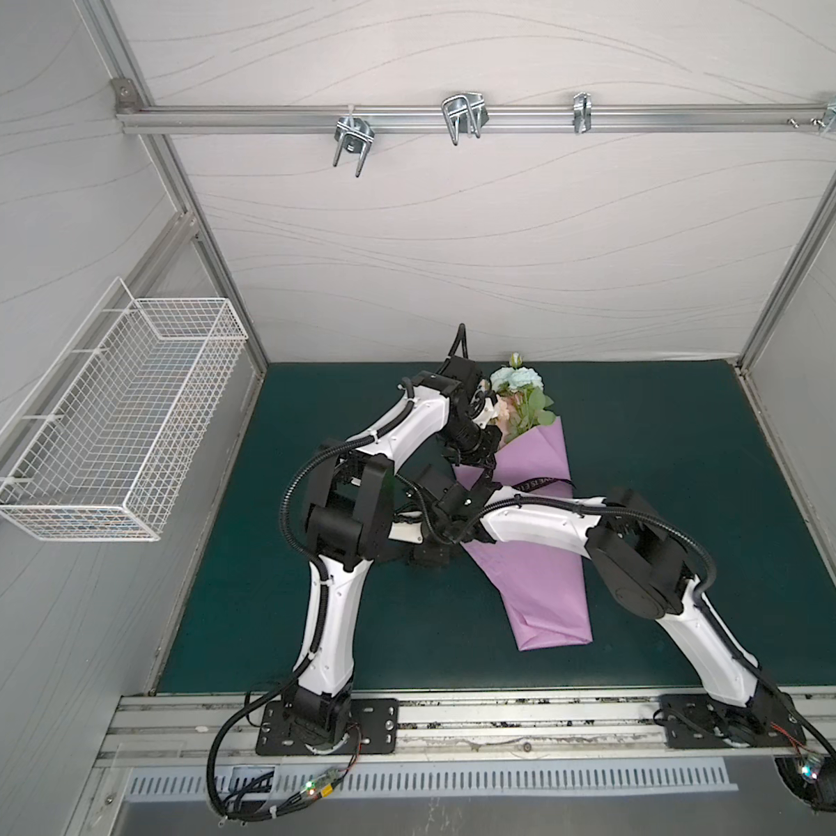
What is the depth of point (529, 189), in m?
0.938
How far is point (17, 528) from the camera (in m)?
0.575
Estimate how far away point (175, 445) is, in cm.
64.4
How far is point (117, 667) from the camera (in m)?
0.771
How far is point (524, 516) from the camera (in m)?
0.650
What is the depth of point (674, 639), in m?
0.615
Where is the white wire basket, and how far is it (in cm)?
(129, 436), 70.6 cm
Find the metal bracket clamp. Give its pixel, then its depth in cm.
(582, 118), 80.1 cm
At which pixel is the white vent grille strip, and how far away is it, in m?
(355, 782), 0.712 m
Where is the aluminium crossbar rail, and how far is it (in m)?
(134, 119), 0.789 m
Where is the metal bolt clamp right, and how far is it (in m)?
(834, 109), 0.783 m
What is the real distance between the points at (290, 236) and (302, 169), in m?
0.145
